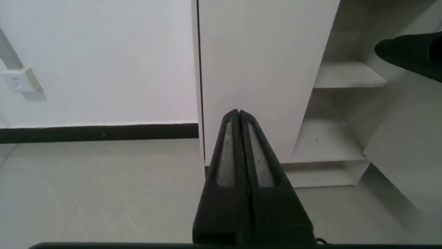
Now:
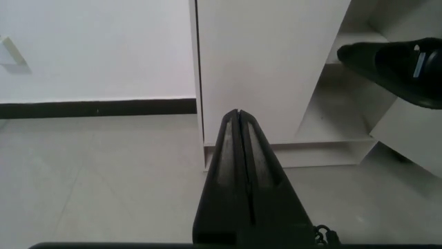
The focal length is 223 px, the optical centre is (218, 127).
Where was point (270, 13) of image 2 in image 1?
[262, 44]
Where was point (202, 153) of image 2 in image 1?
[203, 174]
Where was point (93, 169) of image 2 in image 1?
[97, 191]
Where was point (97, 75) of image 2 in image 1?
[106, 102]
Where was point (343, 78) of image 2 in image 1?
[335, 103]
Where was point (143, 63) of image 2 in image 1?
[149, 91]
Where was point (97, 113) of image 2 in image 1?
[104, 137]
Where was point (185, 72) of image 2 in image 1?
[188, 99]
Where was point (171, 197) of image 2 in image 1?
[173, 217]
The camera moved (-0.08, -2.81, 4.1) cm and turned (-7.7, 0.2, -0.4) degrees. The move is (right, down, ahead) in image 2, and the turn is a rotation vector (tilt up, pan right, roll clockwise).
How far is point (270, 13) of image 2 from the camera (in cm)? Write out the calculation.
Same point in image 1: (262, 44)
Lens distortion: small
With the camera's turn undone = (262, 44) rotated by (7.7, -0.2, 0.4) degrees = (265, 8)
Parallax in x = 265 - 270 = -5 px, too small to triangulate
Estimated depth ≈ 38.1 cm
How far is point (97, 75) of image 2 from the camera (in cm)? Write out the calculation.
Same point in image 1: (106, 102)
Lens distortion: small
With the camera's turn undone = (106, 102) rotated by (7.7, -0.2, 0.4) degrees = (103, 70)
Parallax in x = 103 - 97 = 6 px, too small to triangulate
Estimated depth ≈ 75.5 cm
